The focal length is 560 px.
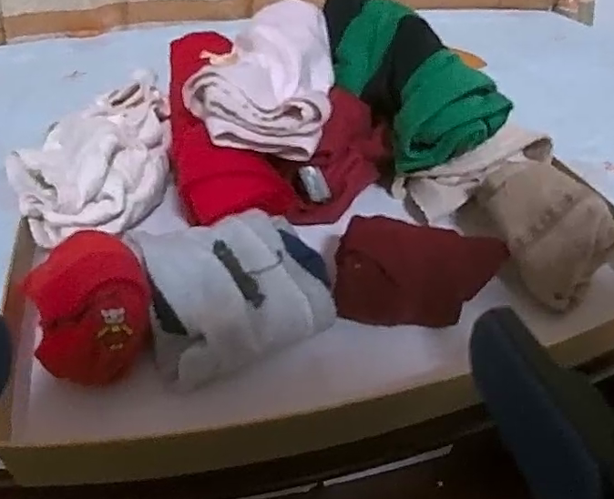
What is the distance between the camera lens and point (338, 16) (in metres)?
0.336

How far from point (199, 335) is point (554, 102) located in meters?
0.418

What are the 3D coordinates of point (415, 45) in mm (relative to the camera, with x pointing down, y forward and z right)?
(-112, 294, 63)

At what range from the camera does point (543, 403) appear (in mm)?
85

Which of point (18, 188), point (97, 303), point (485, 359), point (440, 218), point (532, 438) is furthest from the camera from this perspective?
point (440, 218)

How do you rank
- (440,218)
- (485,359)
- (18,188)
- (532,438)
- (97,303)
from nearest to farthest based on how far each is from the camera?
(532,438)
(485,359)
(97,303)
(18,188)
(440,218)

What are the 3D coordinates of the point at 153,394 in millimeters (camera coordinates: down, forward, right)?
(60, 214, -60)

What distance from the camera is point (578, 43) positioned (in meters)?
0.652

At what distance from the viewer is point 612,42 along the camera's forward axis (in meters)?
0.666

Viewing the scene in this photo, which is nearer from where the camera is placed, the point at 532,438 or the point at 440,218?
the point at 532,438

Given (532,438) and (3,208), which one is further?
(3,208)

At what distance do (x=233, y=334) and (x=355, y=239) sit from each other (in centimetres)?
6.9

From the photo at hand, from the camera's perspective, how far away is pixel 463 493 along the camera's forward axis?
35.4 centimetres

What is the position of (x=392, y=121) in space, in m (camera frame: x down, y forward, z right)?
(-0.074, 0.322, 0.051)

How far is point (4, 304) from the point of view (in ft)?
0.686

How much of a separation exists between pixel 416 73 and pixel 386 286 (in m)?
0.125

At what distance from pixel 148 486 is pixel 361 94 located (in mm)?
245

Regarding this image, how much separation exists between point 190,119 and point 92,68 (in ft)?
1.026

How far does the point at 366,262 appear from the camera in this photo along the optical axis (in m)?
0.236

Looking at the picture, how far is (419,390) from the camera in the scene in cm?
19.4

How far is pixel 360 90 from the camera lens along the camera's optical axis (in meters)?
0.326

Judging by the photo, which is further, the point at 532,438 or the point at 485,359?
the point at 485,359

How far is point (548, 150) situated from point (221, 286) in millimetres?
220
